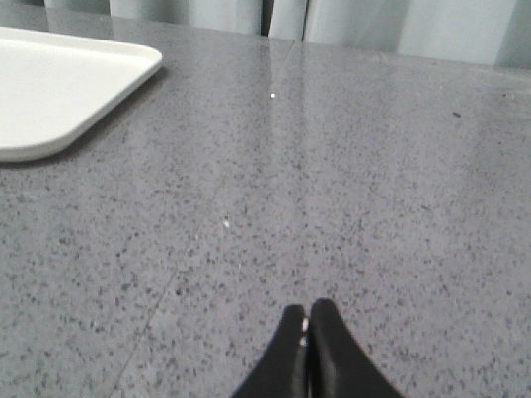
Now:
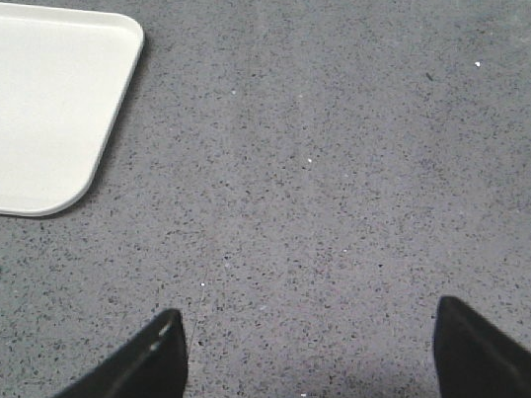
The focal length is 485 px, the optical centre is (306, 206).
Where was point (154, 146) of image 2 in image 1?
[154, 130]
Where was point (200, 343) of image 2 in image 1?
[178, 292]
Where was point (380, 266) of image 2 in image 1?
[427, 240]
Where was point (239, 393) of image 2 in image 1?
[228, 353]
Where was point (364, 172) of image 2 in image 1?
[396, 167]
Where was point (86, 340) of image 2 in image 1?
[12, 275]
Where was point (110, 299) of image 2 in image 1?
[60, 240]
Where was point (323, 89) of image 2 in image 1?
[345, 112]
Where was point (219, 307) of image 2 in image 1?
[211, 260]
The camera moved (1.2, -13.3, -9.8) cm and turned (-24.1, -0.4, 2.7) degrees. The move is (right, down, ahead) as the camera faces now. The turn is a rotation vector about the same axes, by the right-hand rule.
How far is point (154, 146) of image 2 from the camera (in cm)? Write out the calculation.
Match in image 1: (154, 130)
Lens distortion: small
Without the rotation = (154, 130) rotated by (24.1, 0.4, -2.7) degrees = (122, -99)
Parallax in y = -99 - 146 = -245 px
Pixels from centre = -99 - 206 = -305 px
Depth = (focal length · move down - pixels from centre · move ahead) / parallax = (485 · (-13.3) - (-305) · (-9.8)) / (-245) = (-6450.5 - 2989) / (-245) = -9439.5 / (-245) = 38.5 cm
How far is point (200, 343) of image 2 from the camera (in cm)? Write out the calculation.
Match in image 1: (178, 292)
Lens distortion: small
Without the rotation = (178, 292) rotated by (24.1, 0.4, -2.7) degrees = (179, 91)
Parallax in y = 91 - 343 = -252 px
Pixels from centre = 91 - 206 = -115 px
Depth = (focal length · move down - pixels from centre · move ahead) / parallax = (485 · (-13.3) - (-115) · (-9.8)) / (-252) = (-6450.5 - 1127) / (-252) = -7577.5 / (-252) = 30.1 cm
